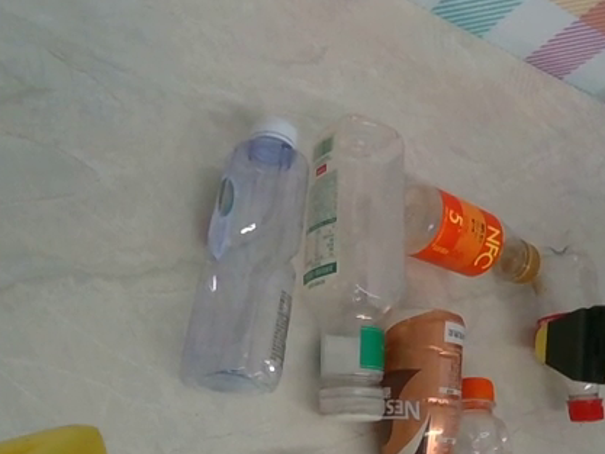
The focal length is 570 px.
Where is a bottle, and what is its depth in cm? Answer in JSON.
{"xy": [240, 318], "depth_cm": 30.7}
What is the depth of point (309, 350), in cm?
38.7
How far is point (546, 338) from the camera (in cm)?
49.4
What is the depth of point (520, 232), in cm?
60.0
